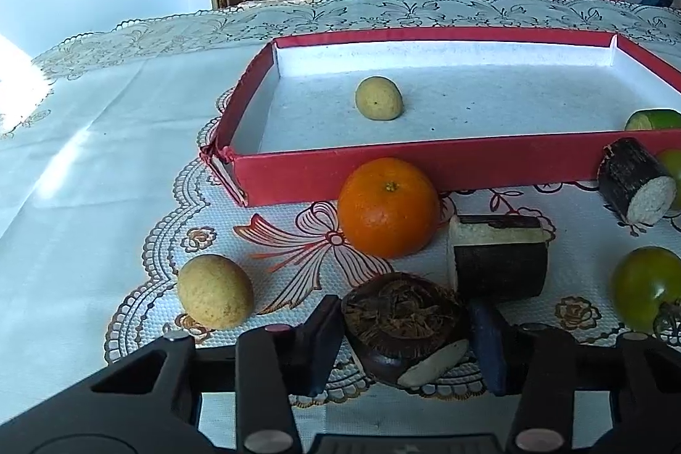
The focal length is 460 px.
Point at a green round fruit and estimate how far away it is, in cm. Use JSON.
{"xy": [651, 281], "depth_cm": 15.1}
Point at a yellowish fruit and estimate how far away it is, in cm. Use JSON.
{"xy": [213, 284], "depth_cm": 15.6}
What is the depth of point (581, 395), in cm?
13.7
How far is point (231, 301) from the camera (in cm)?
15.6
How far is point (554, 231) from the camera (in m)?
0.215
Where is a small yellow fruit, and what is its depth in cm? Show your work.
Pixel: (377, 95)
Endpoints: (355, 98), (401, 98)
Apparent span = 401 - 355 = 46 px
Real span ≈ 3.0 cm
Distance = focal length · real span / apparent span = 460 · 3.0 / 46 = 30.0 cm
